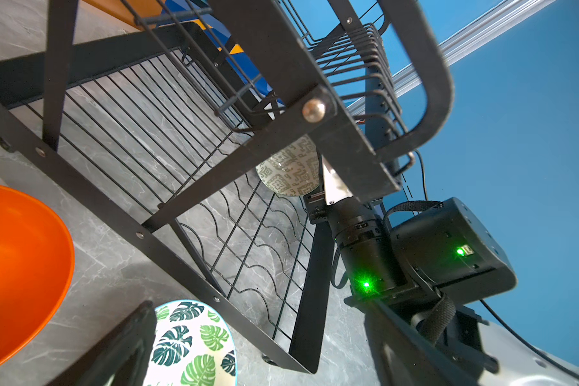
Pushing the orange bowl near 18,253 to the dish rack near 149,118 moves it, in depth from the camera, farther
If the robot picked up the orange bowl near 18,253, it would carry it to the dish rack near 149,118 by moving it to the right in the frame.
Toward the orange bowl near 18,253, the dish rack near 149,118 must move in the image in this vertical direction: down.
